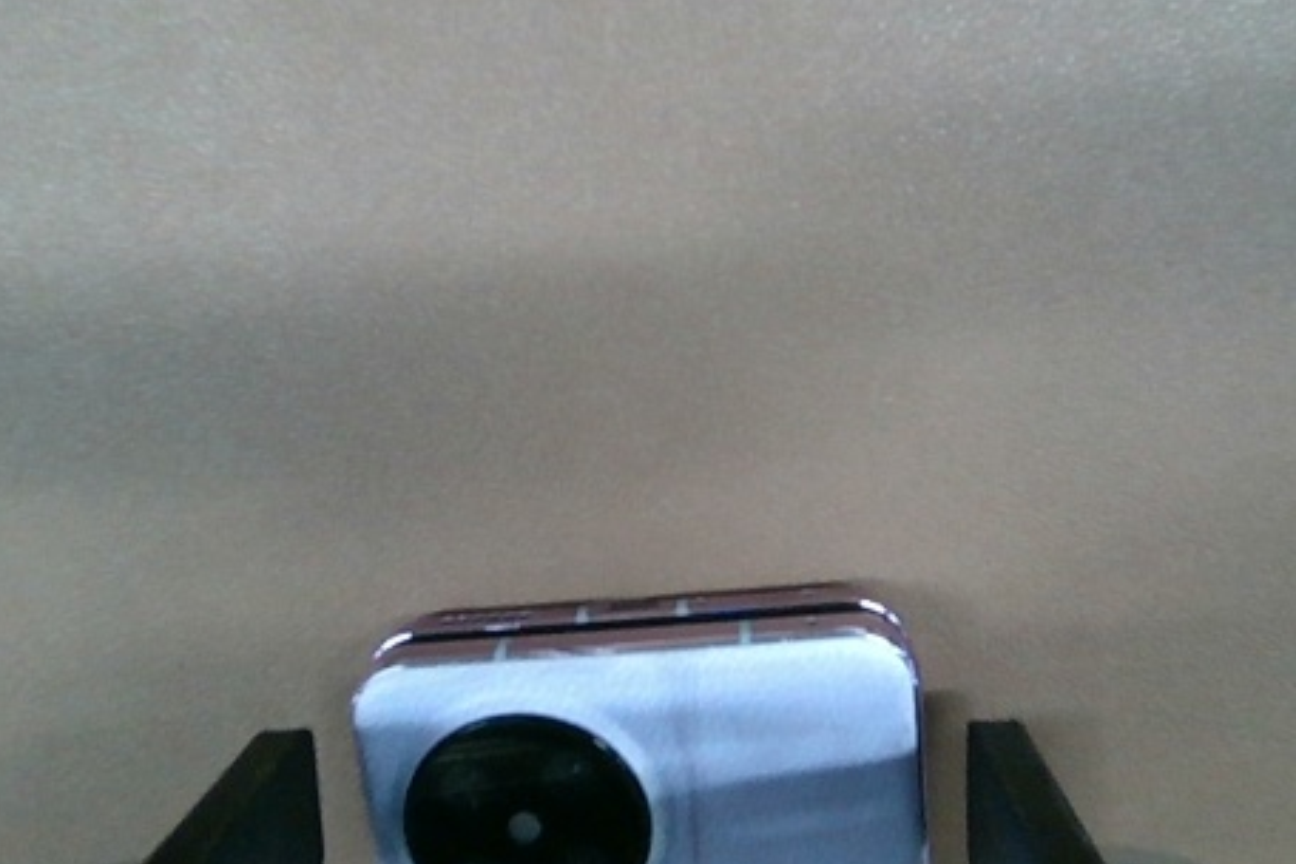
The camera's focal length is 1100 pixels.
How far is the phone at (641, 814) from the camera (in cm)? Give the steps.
Actual span ≈ 7.0 cm
Edge pixels: (377, 830), (922, 799)
Span in pixels = √((922 - 377)² + (830 - 799)²) = 546 px
Depth = focal length × actual span / span in pixels = 1100 × 7.0 / 546 = 14.1 cm
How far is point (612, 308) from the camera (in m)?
0.15
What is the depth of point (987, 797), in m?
0.14
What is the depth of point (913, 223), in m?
0.14
